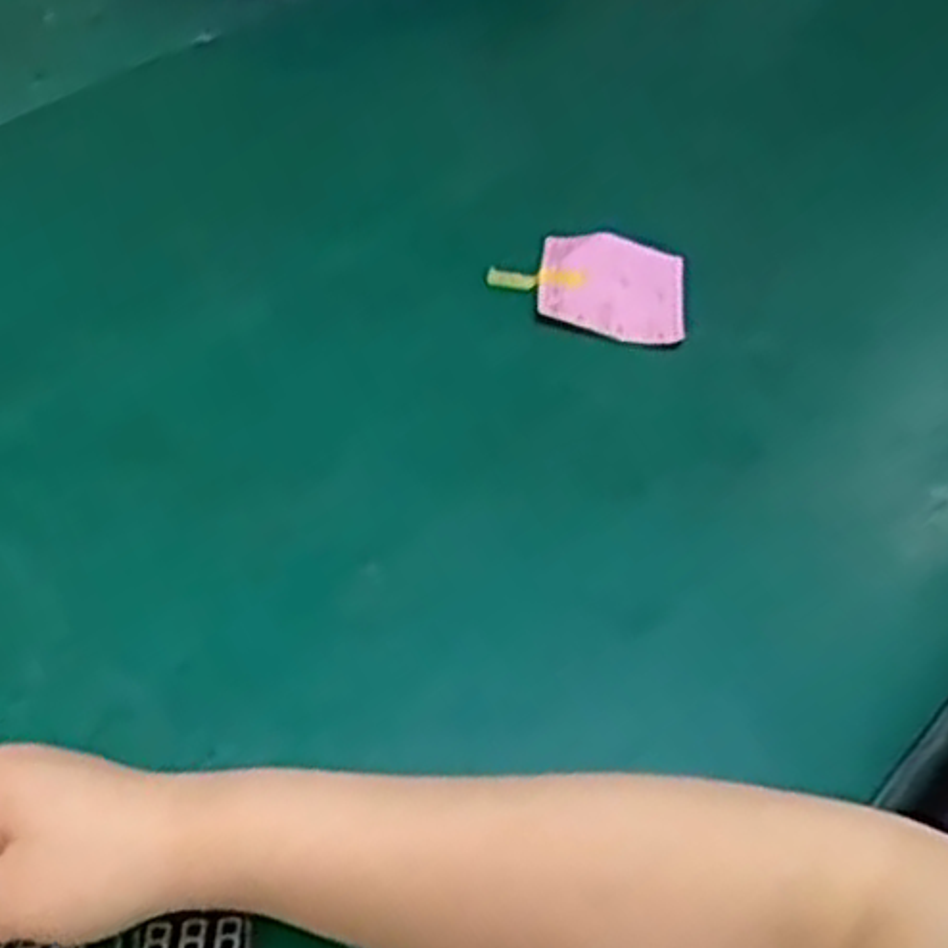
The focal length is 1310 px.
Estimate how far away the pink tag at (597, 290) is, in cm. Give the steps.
Edges: (486, 273), (686, 333)
Real span ~ 12.1 cm
Span in the image = sqrt((686 - 486)**2 + (333 - 273)**2) = 209 px
Distance = focal length * real span / span in the image = 1310 * 12.1 / 209 = 75.8 cm
